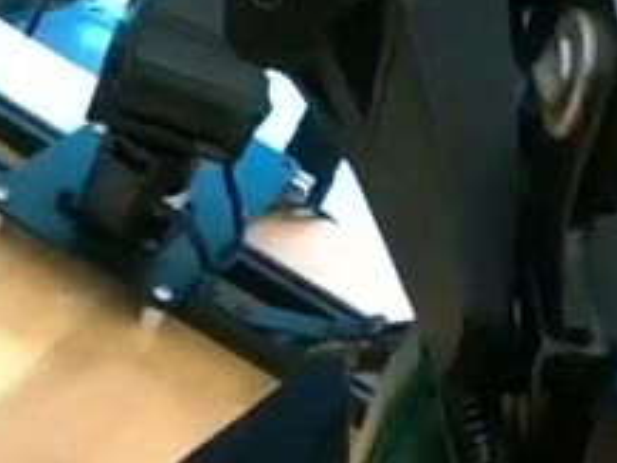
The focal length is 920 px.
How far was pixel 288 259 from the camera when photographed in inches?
23.95

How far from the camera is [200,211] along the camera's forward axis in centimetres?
55.6

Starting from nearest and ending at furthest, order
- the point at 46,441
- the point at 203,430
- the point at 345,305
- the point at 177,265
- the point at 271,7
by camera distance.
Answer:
the point at 271,7
the point at 46,441
the point at 203,430
the point at 177,265
the point at 345,305

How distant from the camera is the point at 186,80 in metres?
0.46

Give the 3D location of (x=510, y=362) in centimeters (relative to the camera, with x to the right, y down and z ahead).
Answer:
(1.9, 1.2, 8.3)

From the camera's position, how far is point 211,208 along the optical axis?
562 millimetres

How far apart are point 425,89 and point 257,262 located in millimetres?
497

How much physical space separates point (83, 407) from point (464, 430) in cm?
40.5

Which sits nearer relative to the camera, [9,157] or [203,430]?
[203,430]

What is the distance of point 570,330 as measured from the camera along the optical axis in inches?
3.06

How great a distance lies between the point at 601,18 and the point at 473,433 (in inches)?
1.71

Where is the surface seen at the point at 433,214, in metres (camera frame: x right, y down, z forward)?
(0.012, -0.002, 0.089)

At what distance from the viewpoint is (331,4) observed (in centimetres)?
12.6

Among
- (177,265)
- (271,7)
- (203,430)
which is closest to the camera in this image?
(271,7)

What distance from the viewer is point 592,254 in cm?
8.1

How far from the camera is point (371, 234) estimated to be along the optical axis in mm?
686

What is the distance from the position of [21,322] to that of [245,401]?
12.6cm

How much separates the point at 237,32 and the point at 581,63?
5.8 centimetres

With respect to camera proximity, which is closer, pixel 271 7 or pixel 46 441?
pixel 271 7

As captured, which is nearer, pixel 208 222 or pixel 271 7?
pixel 271 7

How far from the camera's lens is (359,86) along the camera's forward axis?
11.4cm

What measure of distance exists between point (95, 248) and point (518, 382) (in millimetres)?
461

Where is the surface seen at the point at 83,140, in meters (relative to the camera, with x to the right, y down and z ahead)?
(-0.138, -0.056, 0.584)
